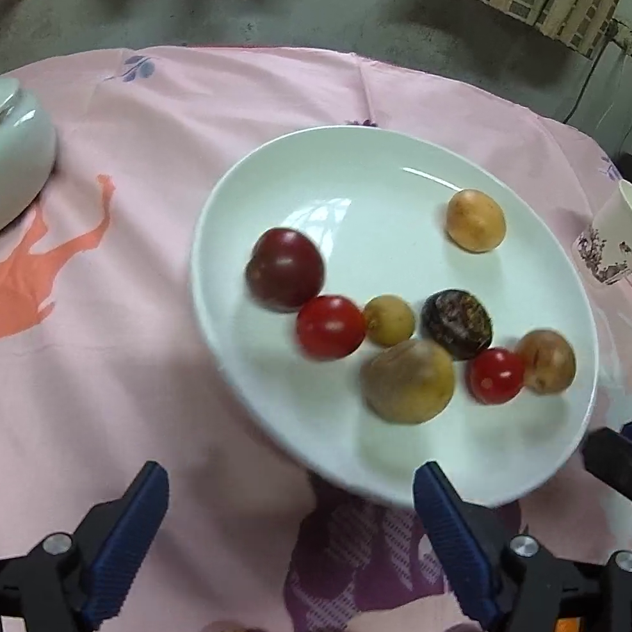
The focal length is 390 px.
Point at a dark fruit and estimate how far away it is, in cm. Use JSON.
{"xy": [283, 274], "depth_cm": 17.9}
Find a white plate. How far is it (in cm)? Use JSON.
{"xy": [369, 193], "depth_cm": 24.6}
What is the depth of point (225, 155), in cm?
24.1
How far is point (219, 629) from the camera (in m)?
0.144
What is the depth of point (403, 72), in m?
0.338
